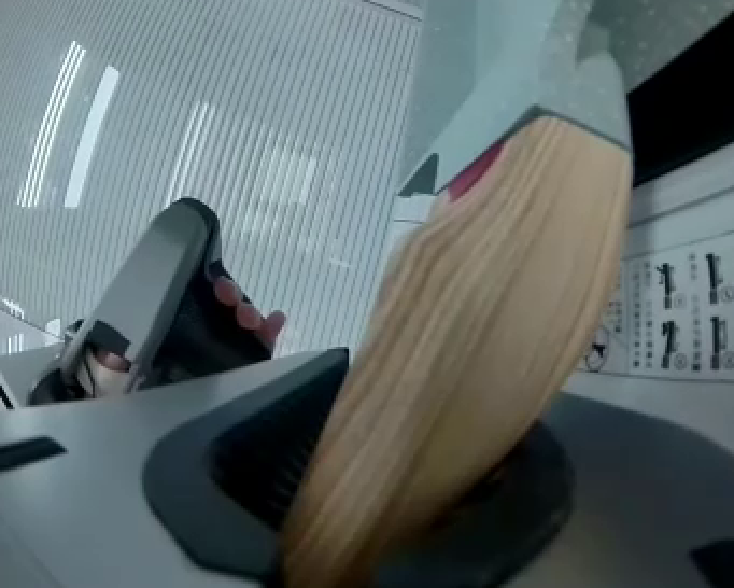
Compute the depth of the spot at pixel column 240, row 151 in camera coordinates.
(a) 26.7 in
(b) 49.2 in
(a)

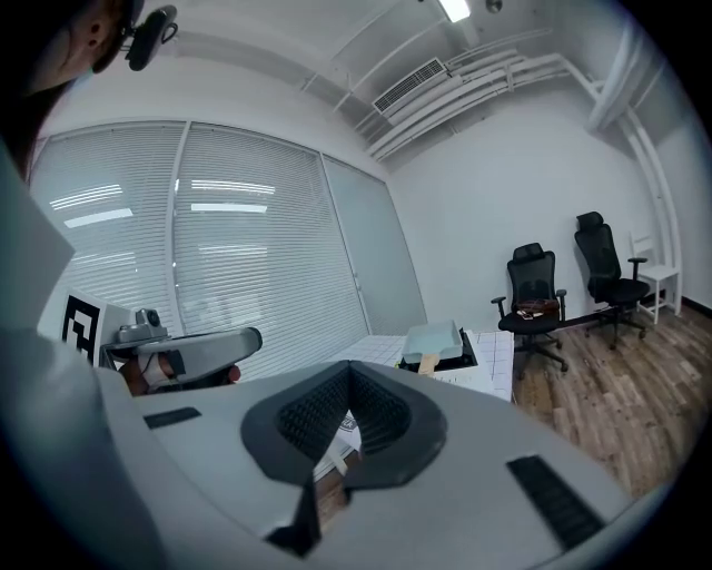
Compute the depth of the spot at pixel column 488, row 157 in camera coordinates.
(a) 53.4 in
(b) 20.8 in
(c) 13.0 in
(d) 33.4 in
(a)

